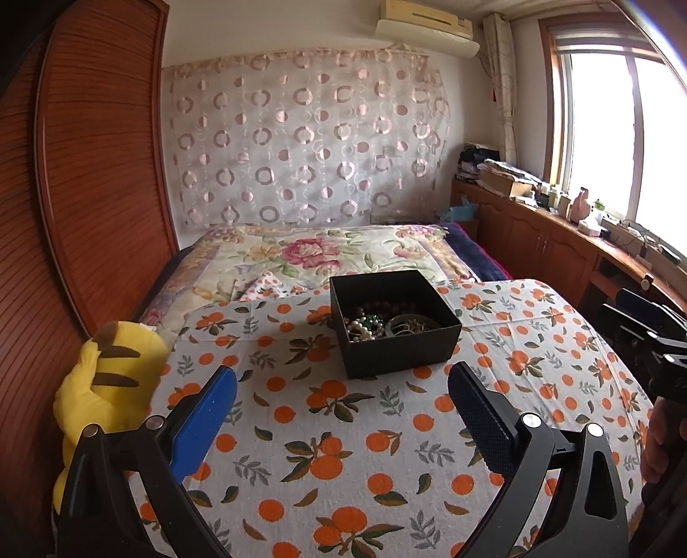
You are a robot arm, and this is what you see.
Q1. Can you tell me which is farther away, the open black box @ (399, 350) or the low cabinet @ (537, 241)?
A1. I'd go with the low cabinet.

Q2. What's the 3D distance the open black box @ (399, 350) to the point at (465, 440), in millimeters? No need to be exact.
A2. Estimated: 117mm.

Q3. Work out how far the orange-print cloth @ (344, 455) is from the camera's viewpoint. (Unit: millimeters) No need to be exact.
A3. Estimated at 203mm.

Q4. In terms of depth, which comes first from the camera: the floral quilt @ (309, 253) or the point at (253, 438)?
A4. The point at (253, 438), I think.

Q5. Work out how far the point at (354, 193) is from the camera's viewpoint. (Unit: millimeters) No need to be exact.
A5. It's roughly 2072mm from the lens.

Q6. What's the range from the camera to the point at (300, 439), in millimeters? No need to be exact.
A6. It's about 215mm away.

